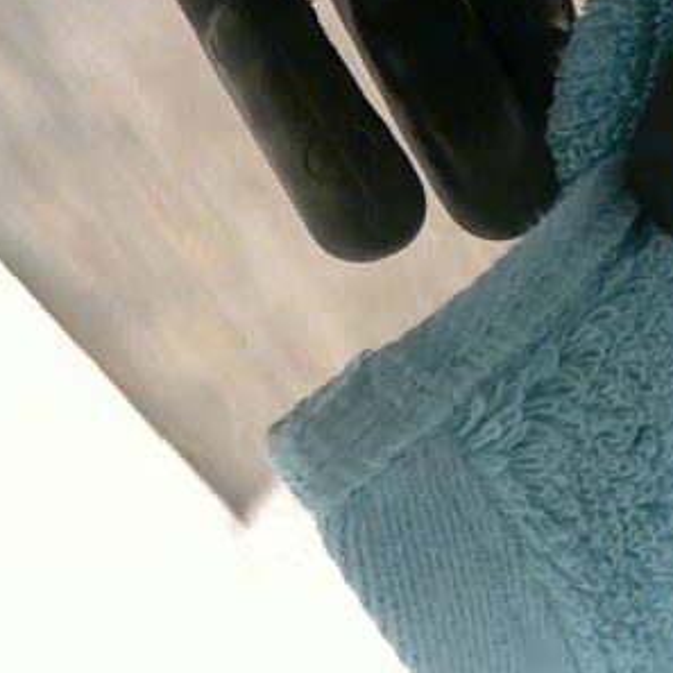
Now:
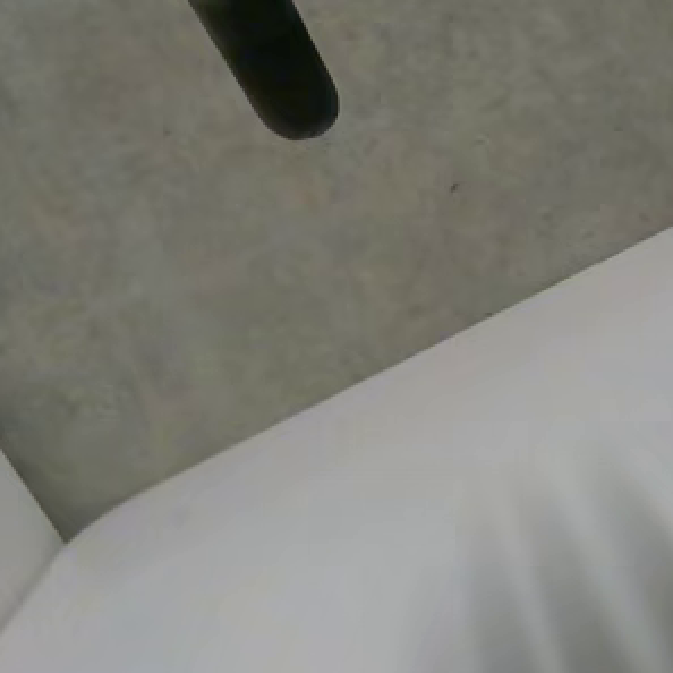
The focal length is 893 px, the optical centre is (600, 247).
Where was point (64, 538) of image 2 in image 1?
[237, 516]
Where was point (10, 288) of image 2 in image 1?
[155, 304]
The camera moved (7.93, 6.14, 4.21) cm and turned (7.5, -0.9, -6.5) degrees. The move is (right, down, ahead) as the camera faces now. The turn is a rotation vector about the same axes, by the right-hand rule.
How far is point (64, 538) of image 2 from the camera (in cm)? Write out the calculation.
Match in image 1: (237, 516)
Lens distortion: small
Without the rotation = (237, 516) rotated by (-7.5, 0.9, 6.5) degrees = (201, 602)
Shift in x = 201 − 64 = 137 px
Pixels from centre = 201 − 600 = -399 px
Depth = (focal length × move right − pixels from centre × move ahead) ÷ shift = (893 × 7.93 − (-399) × 4.21) ÷ 137 = (7081.49 − (-1679.79)) ÷ 137 = 8761.28 ÷ 137 = 64.0 cm
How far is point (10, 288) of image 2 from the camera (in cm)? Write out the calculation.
Match in image 1: (155, 304)
Lens distortion: too large to triangulate
Depth ≈ 60.1 cm
